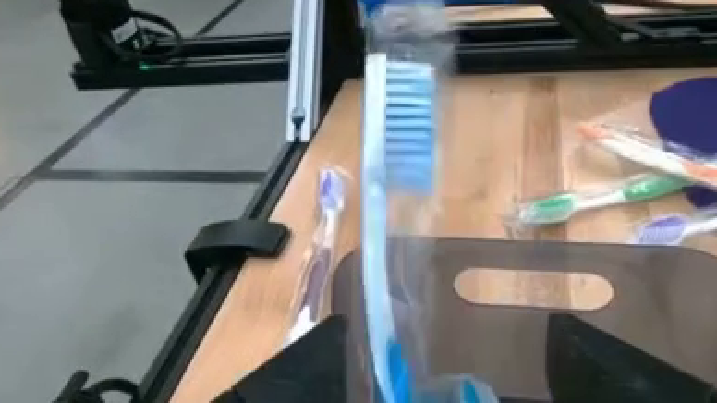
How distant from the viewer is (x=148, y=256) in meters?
1.750

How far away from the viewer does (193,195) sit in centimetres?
200.3

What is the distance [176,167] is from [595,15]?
6.238 ft

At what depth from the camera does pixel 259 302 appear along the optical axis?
12.95 inches

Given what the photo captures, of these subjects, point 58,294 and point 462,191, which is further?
point 58,294

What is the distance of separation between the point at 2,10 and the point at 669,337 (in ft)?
15.709

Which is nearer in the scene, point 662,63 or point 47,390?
point 662,63

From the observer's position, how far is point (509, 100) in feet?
1.545

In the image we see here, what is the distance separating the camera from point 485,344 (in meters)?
0.232

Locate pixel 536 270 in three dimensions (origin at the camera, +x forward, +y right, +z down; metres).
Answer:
(0.215, 0.066, 0.026)

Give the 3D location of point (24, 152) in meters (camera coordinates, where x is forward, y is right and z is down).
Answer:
(2.458, -1.333, -0.193)

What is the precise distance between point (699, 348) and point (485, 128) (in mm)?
278

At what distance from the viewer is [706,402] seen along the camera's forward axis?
0.066m

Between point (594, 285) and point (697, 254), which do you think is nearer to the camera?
point (697, 254)

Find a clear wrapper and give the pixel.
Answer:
(390, 233)

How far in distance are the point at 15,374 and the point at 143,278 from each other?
1.255 ft

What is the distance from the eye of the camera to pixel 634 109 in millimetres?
432

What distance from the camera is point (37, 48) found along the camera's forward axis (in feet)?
11.424
